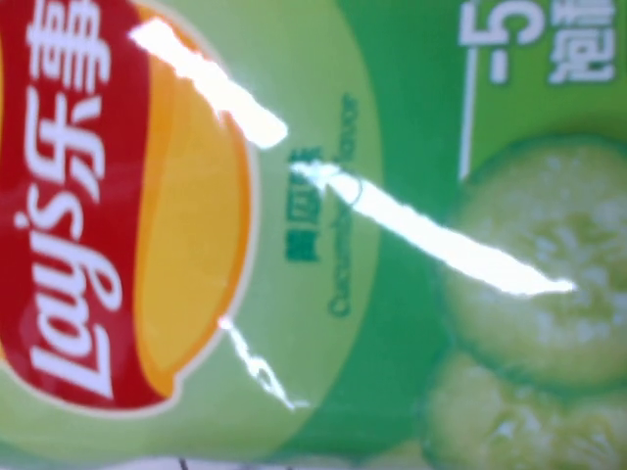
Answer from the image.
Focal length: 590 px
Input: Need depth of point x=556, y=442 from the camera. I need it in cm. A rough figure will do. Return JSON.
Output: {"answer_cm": 8}
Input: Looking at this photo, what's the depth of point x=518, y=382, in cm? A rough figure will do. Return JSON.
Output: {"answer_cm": 8}
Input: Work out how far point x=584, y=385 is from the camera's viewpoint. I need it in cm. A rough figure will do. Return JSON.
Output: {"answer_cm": 8}
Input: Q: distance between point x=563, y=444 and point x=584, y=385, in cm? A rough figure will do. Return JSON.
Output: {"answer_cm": 1}
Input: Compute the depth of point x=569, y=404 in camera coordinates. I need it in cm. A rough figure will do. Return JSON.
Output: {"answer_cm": 8}
